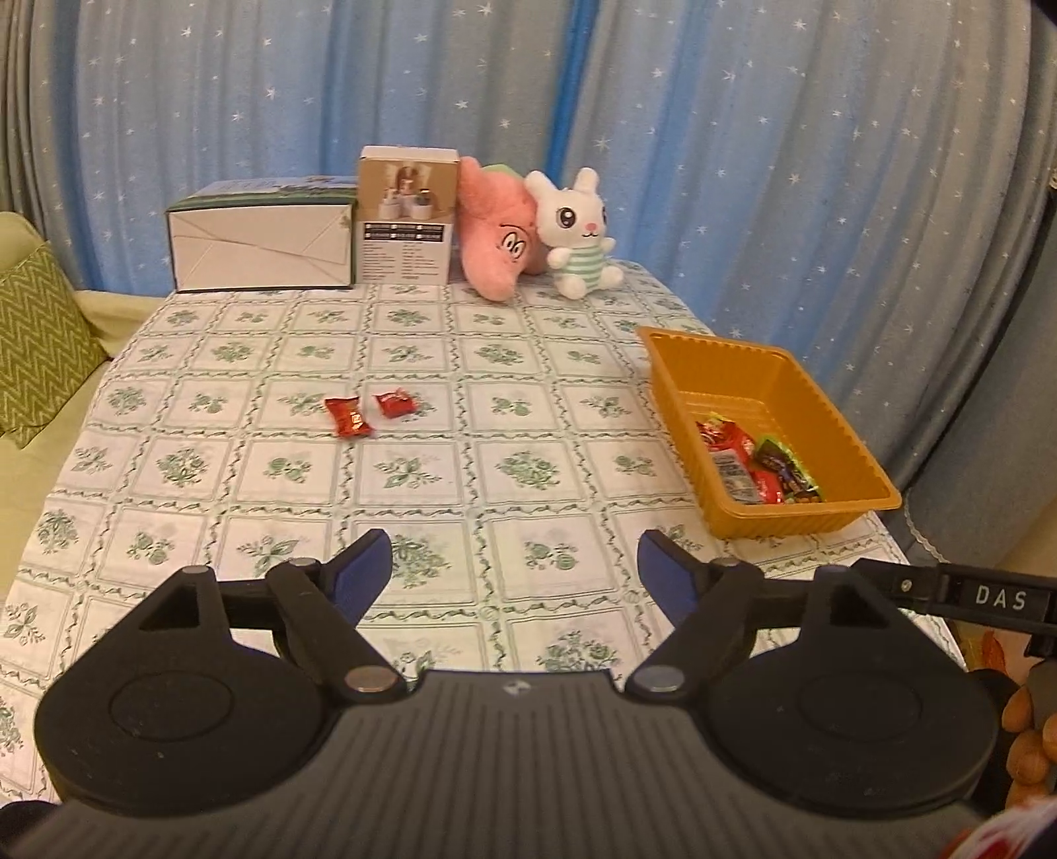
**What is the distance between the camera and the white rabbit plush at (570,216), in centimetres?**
63.5 centimetres or so.

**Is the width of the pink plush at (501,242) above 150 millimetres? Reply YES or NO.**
NO.

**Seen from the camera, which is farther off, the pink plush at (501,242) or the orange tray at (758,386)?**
The pink plush lies farther out.

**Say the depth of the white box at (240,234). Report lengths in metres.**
Looks like 0.549 metres.

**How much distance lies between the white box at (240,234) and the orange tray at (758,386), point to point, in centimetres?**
Roughly 69.4 centimetres in a straight line.

